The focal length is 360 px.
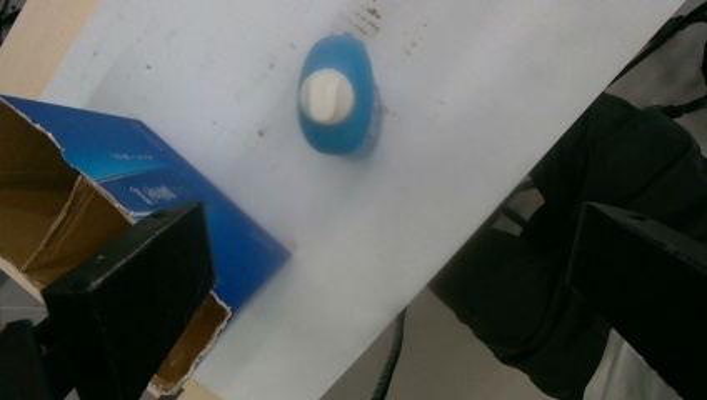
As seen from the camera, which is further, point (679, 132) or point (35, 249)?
point (679, 132)

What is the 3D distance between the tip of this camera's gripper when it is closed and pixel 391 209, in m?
0.30

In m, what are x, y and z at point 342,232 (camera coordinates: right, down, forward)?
(-0.011, 0.038, 0.418)

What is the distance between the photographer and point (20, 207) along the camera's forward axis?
1.071 ft

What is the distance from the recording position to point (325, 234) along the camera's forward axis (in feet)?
1.38

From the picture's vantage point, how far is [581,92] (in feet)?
1.22

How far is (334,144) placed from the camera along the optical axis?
0.24 meters

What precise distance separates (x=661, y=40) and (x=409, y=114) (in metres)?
0.91

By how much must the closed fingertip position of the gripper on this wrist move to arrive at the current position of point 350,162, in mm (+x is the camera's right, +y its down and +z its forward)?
(-12, -48, 295)

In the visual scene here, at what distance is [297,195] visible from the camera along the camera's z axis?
418mm

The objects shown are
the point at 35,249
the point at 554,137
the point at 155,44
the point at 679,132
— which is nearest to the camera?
the point at 35,249

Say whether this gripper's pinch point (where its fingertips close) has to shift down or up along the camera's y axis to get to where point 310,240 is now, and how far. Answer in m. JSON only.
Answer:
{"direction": "down", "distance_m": 0.042}

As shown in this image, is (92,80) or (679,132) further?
(679,132)

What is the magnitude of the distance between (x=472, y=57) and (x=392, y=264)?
242mm

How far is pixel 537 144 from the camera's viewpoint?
0.38 metres

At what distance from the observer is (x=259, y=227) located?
0.42 m

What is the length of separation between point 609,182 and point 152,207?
54.0 centimetres

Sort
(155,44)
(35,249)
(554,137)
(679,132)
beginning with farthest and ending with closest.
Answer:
1. (679,132)
2. (155,44)
3. (554,137)
4. (35,249)

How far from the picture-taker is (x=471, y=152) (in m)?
0.39

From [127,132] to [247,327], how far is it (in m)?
0.26

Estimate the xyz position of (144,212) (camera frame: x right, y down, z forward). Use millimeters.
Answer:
(-164, 10, 284)

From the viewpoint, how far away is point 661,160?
1.478 ft

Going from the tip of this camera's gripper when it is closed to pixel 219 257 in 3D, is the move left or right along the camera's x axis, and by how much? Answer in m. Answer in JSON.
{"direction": "left", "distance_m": 0.126}

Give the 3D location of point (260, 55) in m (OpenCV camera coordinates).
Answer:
(-0.102, -0.162, 0.406)

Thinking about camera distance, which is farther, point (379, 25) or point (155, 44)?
point (155, 44)

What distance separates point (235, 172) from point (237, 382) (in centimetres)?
26.6

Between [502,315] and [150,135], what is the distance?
20.48 inches
